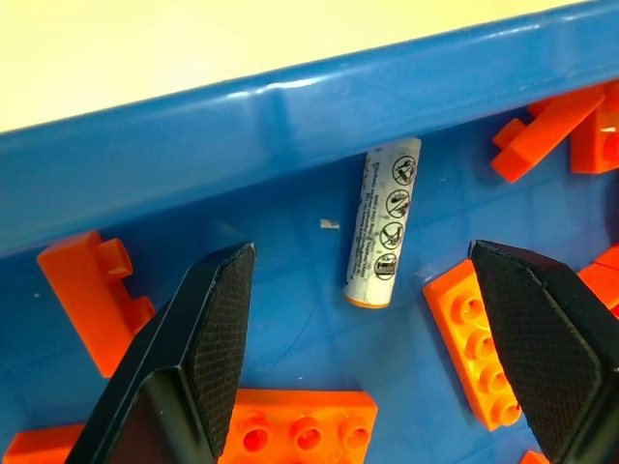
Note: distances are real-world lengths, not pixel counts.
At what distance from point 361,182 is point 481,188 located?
0.044 metres

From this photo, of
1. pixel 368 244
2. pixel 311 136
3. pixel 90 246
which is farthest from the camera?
pixel 368 244

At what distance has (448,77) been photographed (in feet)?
0.201

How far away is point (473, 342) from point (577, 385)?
6.8 cm

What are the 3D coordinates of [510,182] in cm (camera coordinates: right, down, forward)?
(6.4, -1.5, 12.0)

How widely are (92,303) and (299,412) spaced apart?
6.5 centimetres

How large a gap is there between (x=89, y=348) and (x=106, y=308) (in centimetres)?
1.1

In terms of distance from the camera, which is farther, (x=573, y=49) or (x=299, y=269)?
(x=299, y=269)

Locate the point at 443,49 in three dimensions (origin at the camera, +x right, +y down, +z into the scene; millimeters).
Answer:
(22, -29, 60)

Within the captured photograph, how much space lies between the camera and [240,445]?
10.5 cm

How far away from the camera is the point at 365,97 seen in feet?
0.195

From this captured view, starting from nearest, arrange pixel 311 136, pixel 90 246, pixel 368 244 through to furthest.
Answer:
pixel 311 136 < pixel 90 246 < pixel 368 244

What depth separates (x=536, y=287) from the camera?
0.071 m

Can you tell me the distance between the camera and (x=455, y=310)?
0.409 ft

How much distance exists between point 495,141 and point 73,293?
129 mm

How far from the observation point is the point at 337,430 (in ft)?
0.380

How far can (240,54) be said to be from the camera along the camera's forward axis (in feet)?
0.317

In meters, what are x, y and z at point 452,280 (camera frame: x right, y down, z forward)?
(0.048, 0.016, 0.126)

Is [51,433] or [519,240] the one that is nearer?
[51,433]

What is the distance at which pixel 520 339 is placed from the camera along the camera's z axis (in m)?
0.078

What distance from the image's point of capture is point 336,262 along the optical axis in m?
0.118

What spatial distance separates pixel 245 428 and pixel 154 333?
0.058m
